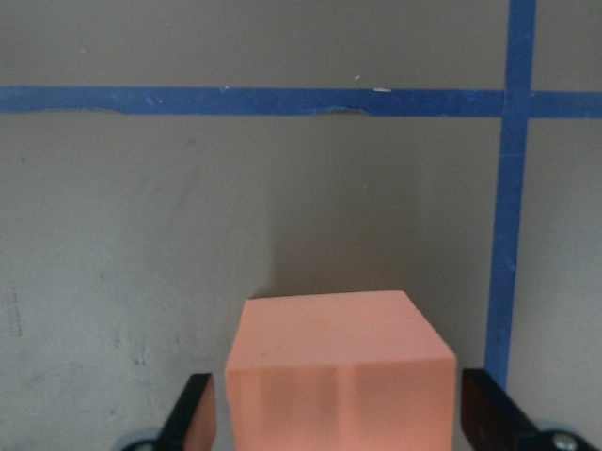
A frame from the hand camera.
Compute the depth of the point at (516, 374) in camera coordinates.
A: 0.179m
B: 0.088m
A: 0.179m

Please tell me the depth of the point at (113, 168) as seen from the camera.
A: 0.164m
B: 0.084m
A: 0.164m

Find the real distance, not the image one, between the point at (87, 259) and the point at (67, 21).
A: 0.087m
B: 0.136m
A: 0.087m

